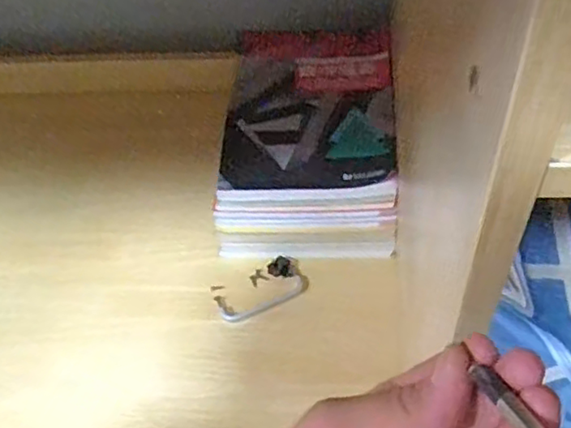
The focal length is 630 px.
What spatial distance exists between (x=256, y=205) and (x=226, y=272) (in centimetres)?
10.0

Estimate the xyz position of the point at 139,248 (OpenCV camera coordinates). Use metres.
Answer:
(-0.203, 0.048, 0.886)

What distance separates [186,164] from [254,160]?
0.210 m

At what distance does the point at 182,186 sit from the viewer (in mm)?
913

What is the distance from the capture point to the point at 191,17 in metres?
0.969

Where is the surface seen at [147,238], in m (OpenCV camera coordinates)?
(-0.193, 0.035, 0.892)

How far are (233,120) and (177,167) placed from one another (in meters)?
0.179

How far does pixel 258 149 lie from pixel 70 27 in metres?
0.443

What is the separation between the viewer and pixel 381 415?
0.212m

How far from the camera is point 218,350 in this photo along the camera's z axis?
73.2cm

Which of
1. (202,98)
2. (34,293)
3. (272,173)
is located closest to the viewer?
(272,173)

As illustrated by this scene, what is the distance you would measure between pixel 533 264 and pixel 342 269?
0.783 ft

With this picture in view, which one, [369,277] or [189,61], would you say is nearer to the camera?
[369,277]

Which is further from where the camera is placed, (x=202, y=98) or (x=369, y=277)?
(x=202, y=98)

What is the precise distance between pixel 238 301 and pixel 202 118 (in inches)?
12.02

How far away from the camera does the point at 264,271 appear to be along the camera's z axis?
0.777 m

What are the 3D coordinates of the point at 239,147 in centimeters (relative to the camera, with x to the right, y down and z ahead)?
(-5.4, -7.9, 75.0)

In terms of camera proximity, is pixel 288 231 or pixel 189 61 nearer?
pixel 288 231

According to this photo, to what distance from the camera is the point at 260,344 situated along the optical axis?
742 millimetres

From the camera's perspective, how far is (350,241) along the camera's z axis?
739mm

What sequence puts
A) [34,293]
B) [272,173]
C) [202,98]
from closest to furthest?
[272,173] < [34,293] < [202,98]

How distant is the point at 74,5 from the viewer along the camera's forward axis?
3.196 ft

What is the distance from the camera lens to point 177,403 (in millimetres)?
706
